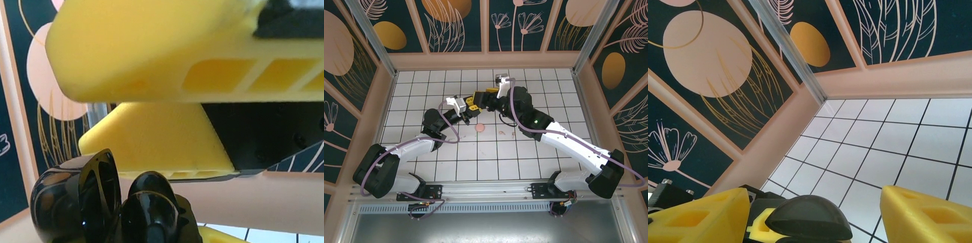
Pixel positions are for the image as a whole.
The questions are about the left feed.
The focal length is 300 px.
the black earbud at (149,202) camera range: 6.3 centimetres
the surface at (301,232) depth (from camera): 68.9 centimetres
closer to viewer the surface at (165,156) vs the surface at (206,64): The surface at (206,64)
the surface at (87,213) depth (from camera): 6.2 centimetres
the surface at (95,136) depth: 11.9 centimetres
